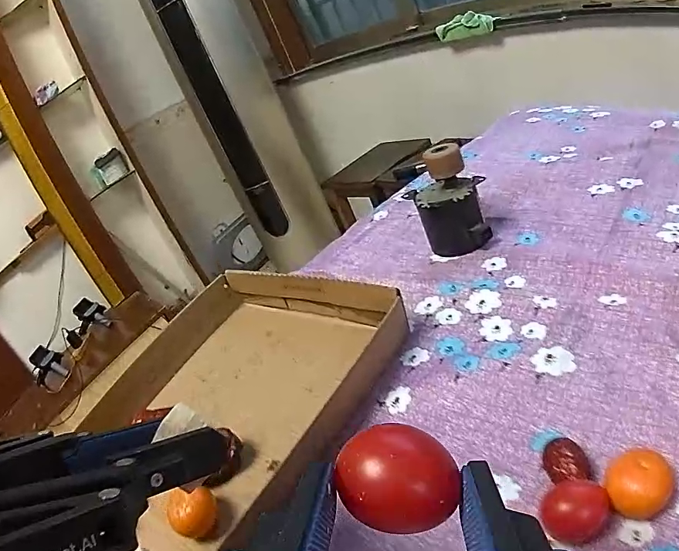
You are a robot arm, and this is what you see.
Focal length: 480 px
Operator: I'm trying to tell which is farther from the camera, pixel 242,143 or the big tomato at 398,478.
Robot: My answer is pixel 242,143.
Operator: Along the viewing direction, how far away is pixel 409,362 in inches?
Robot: Depth: 13 inches.
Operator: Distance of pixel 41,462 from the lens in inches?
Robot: 6 inches from the camera.
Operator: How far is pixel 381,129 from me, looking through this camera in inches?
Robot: Around 73 inches.
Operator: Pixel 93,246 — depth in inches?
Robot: It's roughly 72 inches from the lens.
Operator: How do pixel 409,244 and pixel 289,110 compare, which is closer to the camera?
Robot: It looks like pixel 409,244 is nearer.
